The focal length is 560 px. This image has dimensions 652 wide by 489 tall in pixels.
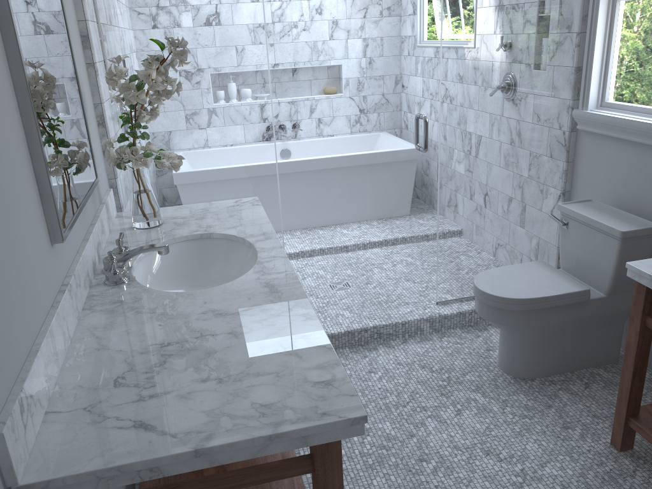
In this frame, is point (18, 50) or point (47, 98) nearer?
point (18, 50)

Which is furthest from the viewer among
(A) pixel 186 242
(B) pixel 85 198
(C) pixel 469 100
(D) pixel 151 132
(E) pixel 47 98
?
(D) pixel 151 132

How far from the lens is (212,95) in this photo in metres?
6.44

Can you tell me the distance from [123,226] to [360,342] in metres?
1.36

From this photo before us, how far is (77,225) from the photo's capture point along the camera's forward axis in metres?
1.76

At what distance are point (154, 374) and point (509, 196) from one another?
4.86 metres

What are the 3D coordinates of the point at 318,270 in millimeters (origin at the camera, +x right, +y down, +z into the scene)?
(-72, 240, 5135)

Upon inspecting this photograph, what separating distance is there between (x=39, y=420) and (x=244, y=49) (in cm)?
598

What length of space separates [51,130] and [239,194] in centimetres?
422

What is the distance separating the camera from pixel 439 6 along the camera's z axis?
6545 millimetres

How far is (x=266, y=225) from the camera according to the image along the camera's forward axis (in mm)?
2198

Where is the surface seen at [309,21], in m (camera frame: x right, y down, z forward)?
(-0.19, -2.60, 6.59)

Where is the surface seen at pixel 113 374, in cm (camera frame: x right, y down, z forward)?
(-47, 29, 126)

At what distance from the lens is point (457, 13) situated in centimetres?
635

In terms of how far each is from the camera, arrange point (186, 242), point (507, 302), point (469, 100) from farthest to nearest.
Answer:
point (469, 100) > point (507, 302) > point (186, 242)

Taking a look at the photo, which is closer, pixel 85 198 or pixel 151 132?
pixel 85 198

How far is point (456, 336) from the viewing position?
9.94 ft

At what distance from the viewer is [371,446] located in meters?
2.27

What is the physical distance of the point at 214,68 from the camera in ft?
21.2

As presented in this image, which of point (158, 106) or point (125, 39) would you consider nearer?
point (158, 106)

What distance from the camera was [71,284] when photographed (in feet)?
4.91

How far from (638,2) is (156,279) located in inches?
555

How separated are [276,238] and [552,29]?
15.5 ft
